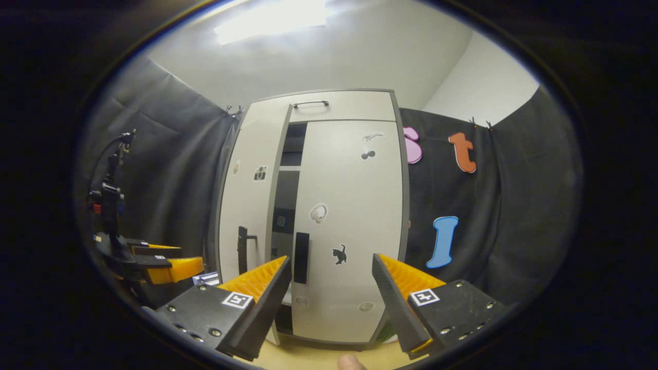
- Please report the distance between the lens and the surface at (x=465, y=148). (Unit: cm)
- Estimated at 66.4cm.
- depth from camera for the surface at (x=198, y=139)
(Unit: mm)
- Roughly 575mm.
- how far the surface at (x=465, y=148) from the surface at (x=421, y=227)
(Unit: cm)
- 55.7cm or so.
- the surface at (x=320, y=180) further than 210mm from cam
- Yes.
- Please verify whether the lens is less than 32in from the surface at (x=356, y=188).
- Yes.
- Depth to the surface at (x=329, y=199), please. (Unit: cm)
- That's 38.4cm.
